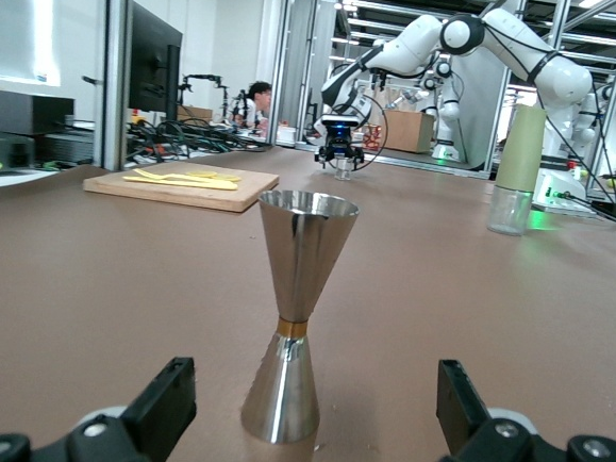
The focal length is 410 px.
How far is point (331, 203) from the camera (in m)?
0.205
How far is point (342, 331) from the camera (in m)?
0.311
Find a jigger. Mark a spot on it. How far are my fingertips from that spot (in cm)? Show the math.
Where the fingertips would meet: at (318, 366), depth ~ 16.4 cm
Jigger: at (309, 225), depth ~ 17.3 cm
Ahead = object depth - fingertip depth = 17.3 - 16.4 = 0.9 cm
Right of the fingertips ~ -0.4 cm
Down from the fingertips ~ -5.6 cm
Distance = sqrt(ahead**2 + right**2 + down**2) = sqrt(0.9**2 + (-0.4)**2 + (-5.6)**2) = 5.7 cm
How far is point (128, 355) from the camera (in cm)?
24.3
